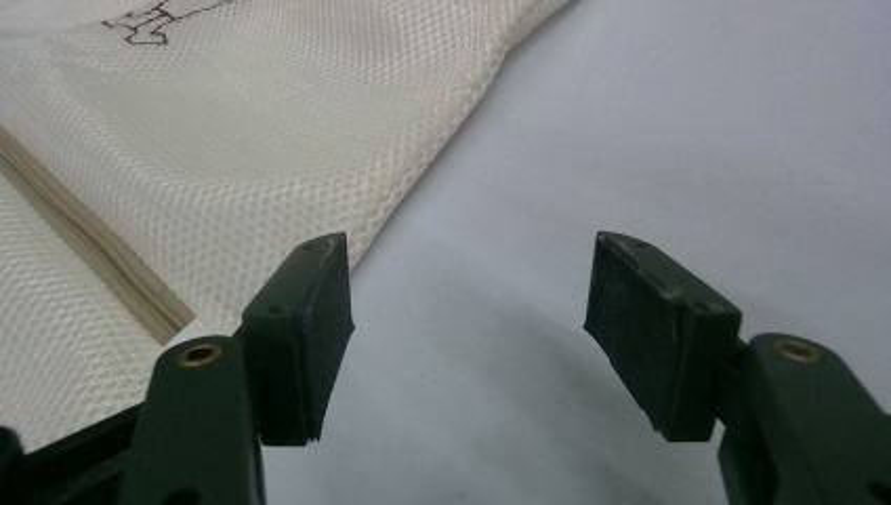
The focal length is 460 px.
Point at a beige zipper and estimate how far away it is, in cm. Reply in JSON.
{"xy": [137, 287], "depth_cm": 16.8}
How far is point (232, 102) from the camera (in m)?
0.212
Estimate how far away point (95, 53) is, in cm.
25.2
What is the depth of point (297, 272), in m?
0.085
